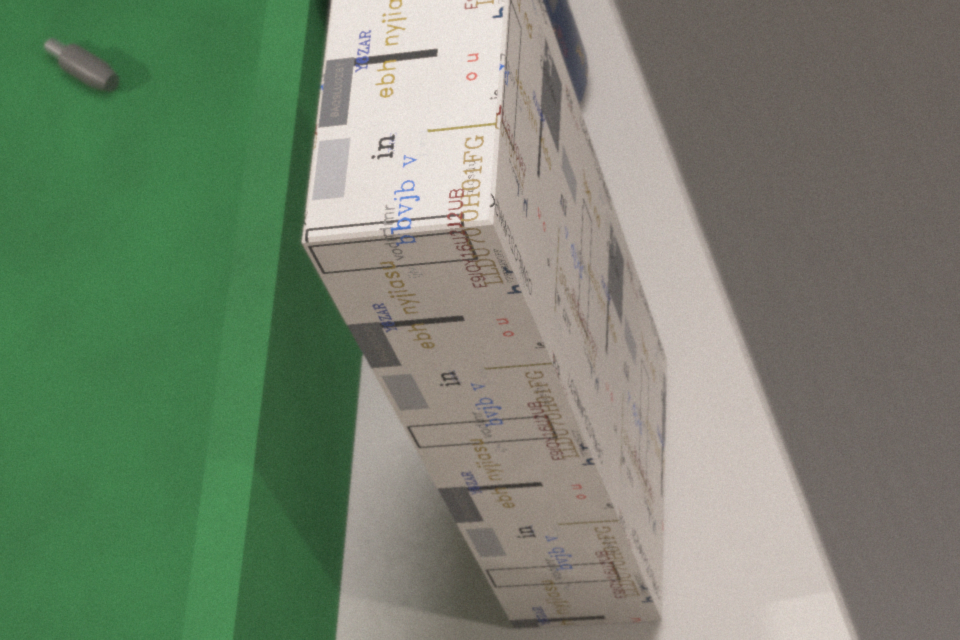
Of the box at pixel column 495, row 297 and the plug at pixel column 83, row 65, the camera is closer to the box.
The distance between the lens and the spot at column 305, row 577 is 24.4 in.
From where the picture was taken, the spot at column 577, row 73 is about 27.9 in away.
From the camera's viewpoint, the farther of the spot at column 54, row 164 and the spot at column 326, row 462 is the spot at column 54, row 164.
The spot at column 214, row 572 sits 22.5 in from the camera.
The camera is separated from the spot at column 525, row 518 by 22.5 in.
